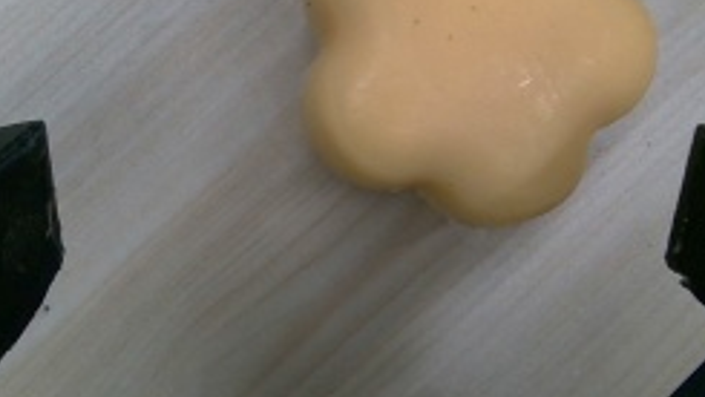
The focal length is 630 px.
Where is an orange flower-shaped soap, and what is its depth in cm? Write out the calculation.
Pixel: (490, 44)
Opposite edges: (320, 48), (654, 48)
Size in the image = 654 - 320 = 334 px
Actual size ~ 5.9 cm
Distance = focal length * actual size / size in the image = 630 * 5.9 / 334 = 11.1 cm
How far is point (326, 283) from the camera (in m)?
0.136
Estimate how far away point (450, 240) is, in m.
0.138
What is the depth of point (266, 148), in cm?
13.6
